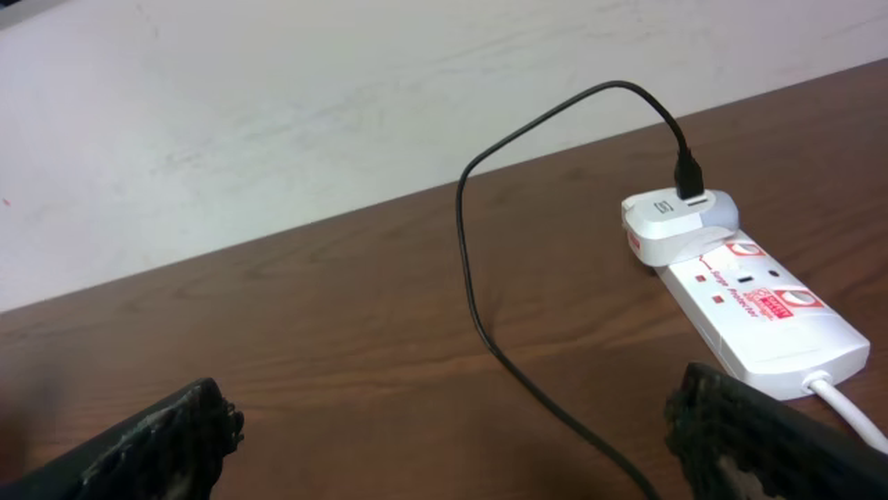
How much further along its pointing direction must the tool tip go to reach the level of the white adapter seen at [676, 228], in cm? Roughly is fine. Spell it out.
=> Twenty-one centimetres.
Is the white adapter seen at [676, 228] located on the left relative to the gripper in this image? (yes/no)
=> No.
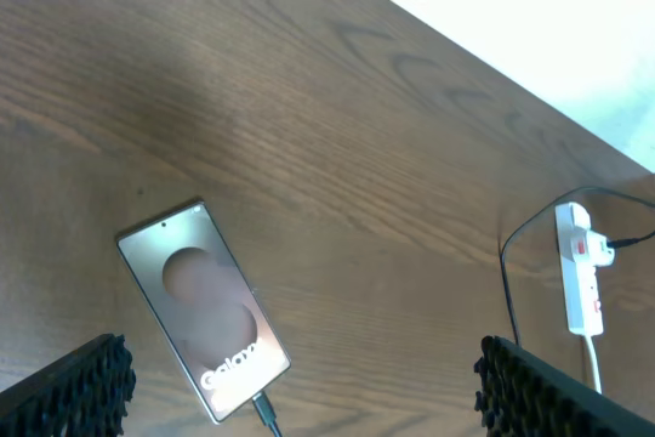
How much further along its pointing direction must the tool tip go to reach the level of the phone seen at [211, 319], in cm? Roughly is fine. Spell it out.
=> Eighteen centimetres.
Is the phone seen at [211, 319] located on the left relative to the gripper in this image? (yes/no)
=> Yes.
